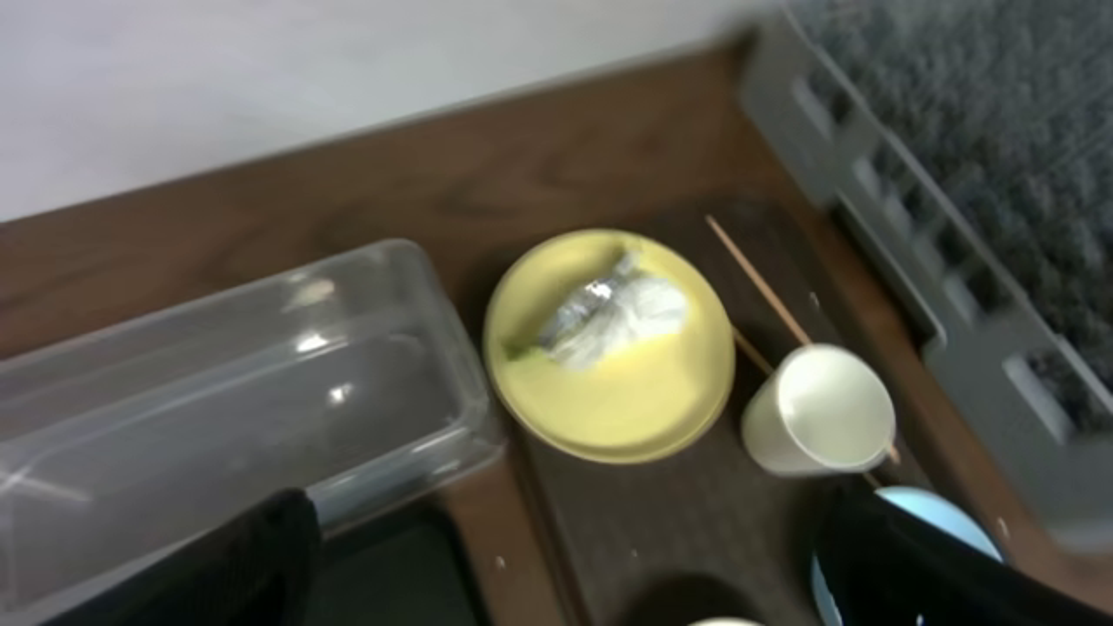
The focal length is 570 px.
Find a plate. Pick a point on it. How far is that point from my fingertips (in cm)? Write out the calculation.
Where the fingertips would meet: pixel (555, 514), depth ≈ 9.5 cm
Plate: pixel (619, 411), depth ≈ 41.7 cm
Forward = object depth - fingertip depth = 41.7 - 9.5 = 32.2 cm
Right of the fingertips ≈ 4.4 cm
Down from the fingertips ≈ 3.8 cm
Total distance = sqrt(forward^2 + right^2 + down^2) = sqrt(32.2^2 + 4.4^2 + 3.8^2) = 32.7 cm
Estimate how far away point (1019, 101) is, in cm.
56.8
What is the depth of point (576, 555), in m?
0.374
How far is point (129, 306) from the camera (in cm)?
42.3
